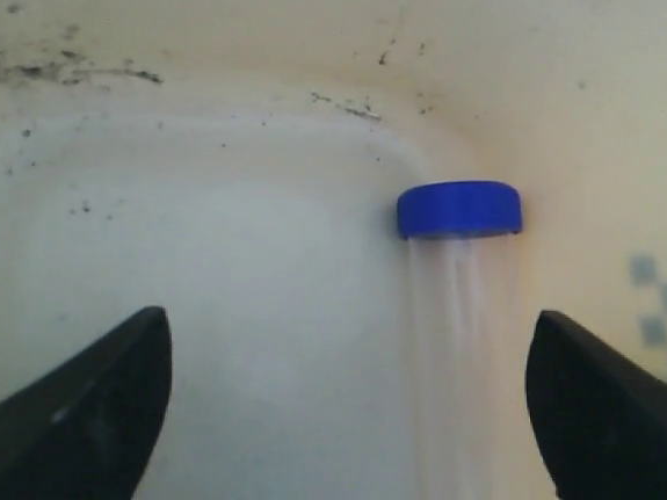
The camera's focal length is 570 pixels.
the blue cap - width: 1.6 centimeters
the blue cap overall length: 3.3 centimeters
